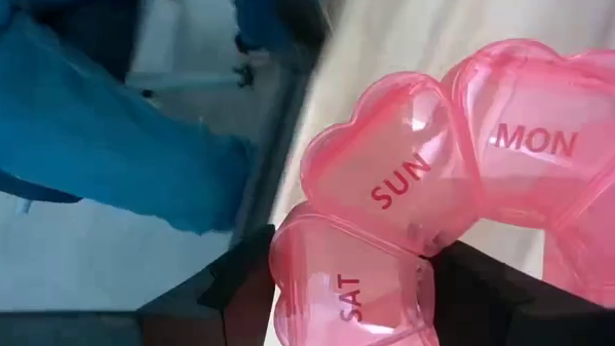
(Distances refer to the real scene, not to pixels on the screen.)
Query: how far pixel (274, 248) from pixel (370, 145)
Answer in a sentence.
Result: The direct distance between pixel (274, 248) and pixel (370, 145) works out to 1.5 inches.
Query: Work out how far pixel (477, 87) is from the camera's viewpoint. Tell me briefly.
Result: The camera sees pixel (477, 87) at a depth of 3.4 inches.
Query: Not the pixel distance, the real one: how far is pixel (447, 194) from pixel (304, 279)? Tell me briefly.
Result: The distance separating pixel (447, 194) and pixel (304, 279) is roughly 1.8 inches.
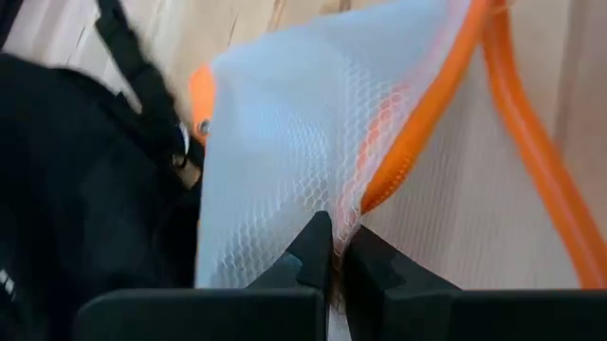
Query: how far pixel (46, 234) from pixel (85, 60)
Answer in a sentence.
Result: The direct distance between pixel (46, 234) and pixel (85, 60) works out to 8.4 inches.
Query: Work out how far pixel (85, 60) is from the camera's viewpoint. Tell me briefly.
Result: The camera sees pixel (85, 60) at a depth of 13.1 inches.
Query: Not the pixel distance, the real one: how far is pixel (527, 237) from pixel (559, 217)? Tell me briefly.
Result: The distance separating pixel (527, 237) and pixel (559, 217) is roughly 0.8 inches.
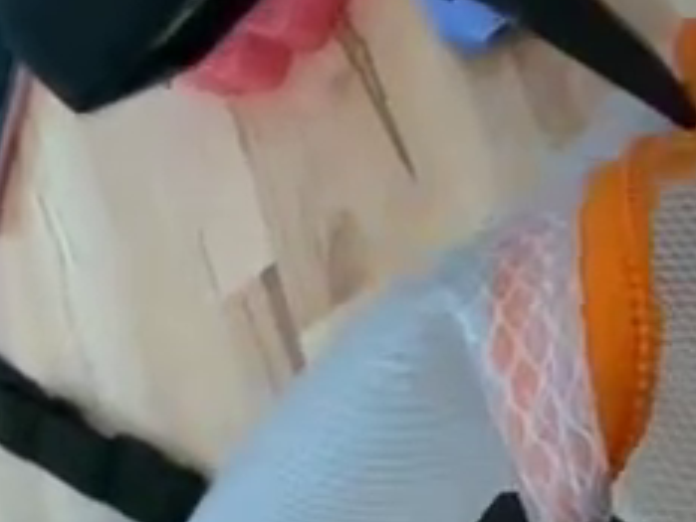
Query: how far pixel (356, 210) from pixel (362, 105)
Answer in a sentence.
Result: The direct distance between pixel (356, 210) and pixel (362, 105) works out to 1.5 inches.
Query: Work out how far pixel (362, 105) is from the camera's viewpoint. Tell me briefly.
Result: The camera sees pixel (362, 105) at a depth of 14.0 inches.
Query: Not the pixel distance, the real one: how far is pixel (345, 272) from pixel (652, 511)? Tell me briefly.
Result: The distance separating pixel (345, 272) and pixel (652, 511) is roughly 5.6 inches.
